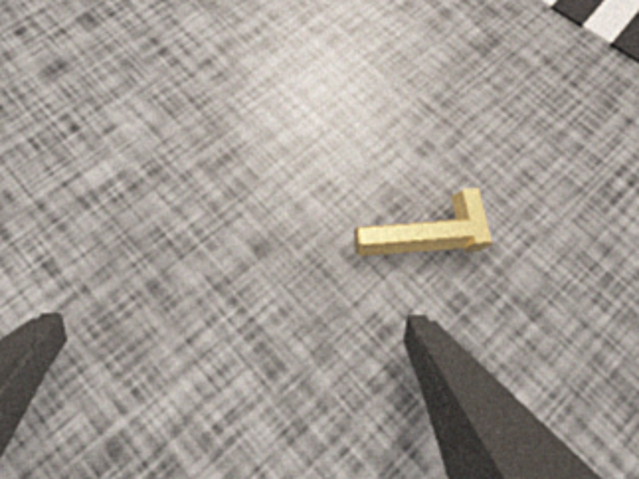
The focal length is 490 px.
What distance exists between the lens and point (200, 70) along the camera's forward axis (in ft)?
0.486

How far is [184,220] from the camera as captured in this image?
129mm

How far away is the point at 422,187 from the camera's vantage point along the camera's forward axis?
0.140m

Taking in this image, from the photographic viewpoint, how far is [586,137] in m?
0.152

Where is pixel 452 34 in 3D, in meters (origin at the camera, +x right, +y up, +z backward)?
(0.042, 0.065, -0.163)

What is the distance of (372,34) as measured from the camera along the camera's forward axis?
0.160 metres

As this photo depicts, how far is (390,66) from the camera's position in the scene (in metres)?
0.155

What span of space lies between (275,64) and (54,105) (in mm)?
67

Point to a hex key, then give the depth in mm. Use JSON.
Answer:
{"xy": [430, 234], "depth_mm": 127}

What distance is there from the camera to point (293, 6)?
0.161m

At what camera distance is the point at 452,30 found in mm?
163

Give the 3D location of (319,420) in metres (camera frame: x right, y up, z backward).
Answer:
(0.000, -0.043, -0.114)

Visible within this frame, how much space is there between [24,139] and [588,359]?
0.162 m
